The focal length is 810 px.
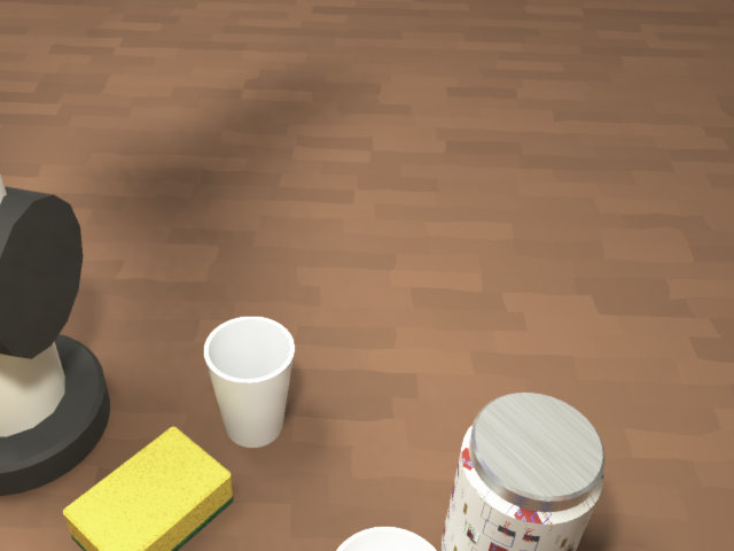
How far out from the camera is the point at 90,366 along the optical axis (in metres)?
0.638

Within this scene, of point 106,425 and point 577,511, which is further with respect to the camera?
point 106,425

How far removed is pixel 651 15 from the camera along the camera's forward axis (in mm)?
1283

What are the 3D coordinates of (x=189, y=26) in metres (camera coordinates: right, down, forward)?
(-0.261, -0.366, 1.180)

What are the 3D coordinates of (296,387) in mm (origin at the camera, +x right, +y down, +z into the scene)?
(-60, 95, 680)

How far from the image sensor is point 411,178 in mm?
918

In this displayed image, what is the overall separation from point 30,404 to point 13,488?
0.063 m

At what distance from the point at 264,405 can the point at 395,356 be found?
0.523 ft

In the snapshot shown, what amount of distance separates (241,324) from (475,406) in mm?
209

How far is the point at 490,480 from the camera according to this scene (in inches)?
18.52

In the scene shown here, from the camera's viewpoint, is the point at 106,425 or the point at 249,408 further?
the point at 106,425

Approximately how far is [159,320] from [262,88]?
0.436 m

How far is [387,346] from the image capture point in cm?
72.2

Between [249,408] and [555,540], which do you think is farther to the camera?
[249,408]

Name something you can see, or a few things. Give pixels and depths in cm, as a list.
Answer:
- sponge (151, 498): 55.3 cm
- jar (524, 478): 46.7 cm
- cup (250, 358): 63.4 cm

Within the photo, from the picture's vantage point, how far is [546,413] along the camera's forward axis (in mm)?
503

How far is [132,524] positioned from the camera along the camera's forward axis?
0.537m

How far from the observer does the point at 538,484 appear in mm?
464
